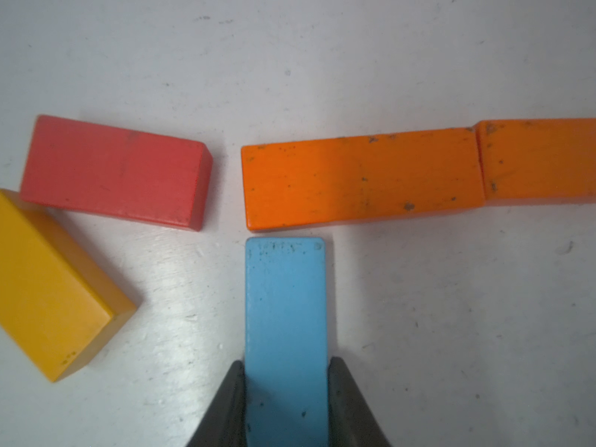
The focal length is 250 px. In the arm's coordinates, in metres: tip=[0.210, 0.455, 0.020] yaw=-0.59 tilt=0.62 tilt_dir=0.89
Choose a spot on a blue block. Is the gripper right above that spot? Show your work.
Blue block: pixel (285, 301)
Spot straight below the gripper: (282, 376)
Error right in the image ≈ 0.000 m
Error up in the image ≈ 0.027 m
Image right, in the arm's axes = (cos(yaw), sin(yaw)) = (cos(-0.59), sin(-0.59)) = (0.831, -0.556)
Image up, in the arm's axes = (-sin(yaw), cos(yaw)) = (0.556, 0.831)
Move = error right × image right + error up × image up = 0.000 × (0.831, -0.556) + 0.027 × (0.556, 0.831) = (0.015, 0.022) m
Target = tip + move = (0.210, 0.455) + (0.015, 0.022) = (0.225, 0.477) m
Length of the move = √(0.015² + 0.022²) = 0.027 m
Lined up (within 0.02 m)? 0.027 ≥ 0.02, so no
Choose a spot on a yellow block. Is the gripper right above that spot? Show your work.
Yellow block: pixel (28, 278)
Spot straight below the gripper: (282, 376)
Error right in the image ≈ -0.088 m
Error up in the image ≈ 0.034 m
Image right, in the arm's axes = (cos(yaw), sin(yaw)) = (cos(-0.59), sin(-0.59)) = (0.831, -0.556)
Image up, in the arm's axes = (-sin(yaw), cos(yaw)) = (0.556, 0.831)
Move = error right × image right + error up × image up = -0.088 × (0.831, -0.556) + 0.034 × (0.556, 0.831) = (-0.054, 0.077) m
Target = tip + move = (0.210, 0.455) + (-0.054, 0.077) = (0.156, 0.532) m
Length of the move = √((-0.054)² + 0.077²) = 0.094 m
Lined up (within 0.02 m)? 0.094 ≥ 0.02, so no
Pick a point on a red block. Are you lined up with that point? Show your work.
Red block: pixel (115, 172)
Spot straight below the gripper: (282, 376)
Error right in the image ≈ -0.062 m
Error up in the image ≈ 0.069 m
Image right, in the arm's axes = (cos(yaw), sin(yaw)) = (cos(-0.59), sin(-0.59)) = (0.831, -0.556)
Image up, in the arm's axes = (-sin(yaw), cos(yaw)) = (0.556, 0.831)
Move = error right × image right + error up × image up = -0.062 × (0.831, -0.556) + 0.069 × (0.556, 0.831) = (-0.013, 0.092) m
Target = tip + move = (0.210, 0.455) + (-0.013, 0.092) = (0.197, 0.547) m
Length of the move = √((-0.013)² + 0.092²) = 0.093 m
Lined up (within 0.02 m)? 0.093 ≥ 0.02, so no
